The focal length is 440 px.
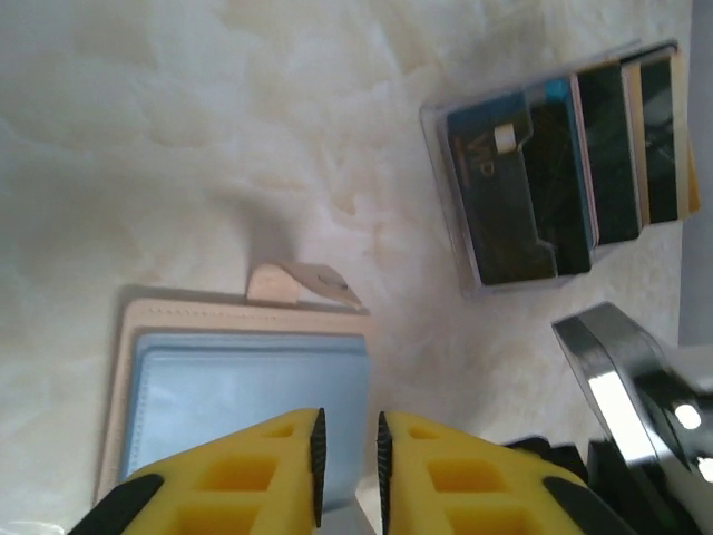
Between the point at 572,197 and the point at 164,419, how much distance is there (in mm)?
195

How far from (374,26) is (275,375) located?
0.514 ft

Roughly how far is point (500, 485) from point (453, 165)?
0.596ft

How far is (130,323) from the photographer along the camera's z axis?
135 millimetres

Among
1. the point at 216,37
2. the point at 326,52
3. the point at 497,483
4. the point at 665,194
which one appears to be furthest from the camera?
the point at 665,194

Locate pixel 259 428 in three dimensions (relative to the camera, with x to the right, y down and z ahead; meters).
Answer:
(-0.016, 0.029, 0.080)

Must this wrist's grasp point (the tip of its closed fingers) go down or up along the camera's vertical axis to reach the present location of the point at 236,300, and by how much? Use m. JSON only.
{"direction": "up", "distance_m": 0.024}

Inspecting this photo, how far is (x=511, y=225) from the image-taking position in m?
0.219

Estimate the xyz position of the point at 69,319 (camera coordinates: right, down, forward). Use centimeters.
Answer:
(-8.0, 1.4, 12.5)

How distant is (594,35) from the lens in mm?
346

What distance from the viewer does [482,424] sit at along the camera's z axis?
26.4 cm

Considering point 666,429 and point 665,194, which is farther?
point 665,194

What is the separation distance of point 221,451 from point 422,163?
0.588 feet

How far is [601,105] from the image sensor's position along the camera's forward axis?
0.678ft

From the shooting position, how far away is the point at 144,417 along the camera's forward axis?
5.43 inches

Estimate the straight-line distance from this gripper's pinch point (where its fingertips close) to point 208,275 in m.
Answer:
0.082

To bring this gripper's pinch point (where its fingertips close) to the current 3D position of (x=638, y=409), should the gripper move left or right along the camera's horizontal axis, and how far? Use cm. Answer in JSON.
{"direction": "right", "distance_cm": 8.5}

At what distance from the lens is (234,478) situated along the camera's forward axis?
0.072 meters

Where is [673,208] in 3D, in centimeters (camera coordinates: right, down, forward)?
(17.6, -3.4, 23.5)

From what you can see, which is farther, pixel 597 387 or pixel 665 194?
pixel 665 194

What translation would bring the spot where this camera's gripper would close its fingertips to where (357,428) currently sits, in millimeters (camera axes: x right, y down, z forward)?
(3, 37, 104)

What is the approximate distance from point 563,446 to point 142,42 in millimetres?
221

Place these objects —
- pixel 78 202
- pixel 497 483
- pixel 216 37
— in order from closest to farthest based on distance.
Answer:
pixel 497 483 < pixel 78 202 < pixel 216 37

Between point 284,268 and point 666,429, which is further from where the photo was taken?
point 284,268

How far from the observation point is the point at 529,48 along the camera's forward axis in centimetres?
28.1

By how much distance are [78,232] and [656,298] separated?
0.546m

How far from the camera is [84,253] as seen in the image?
126 millimetres
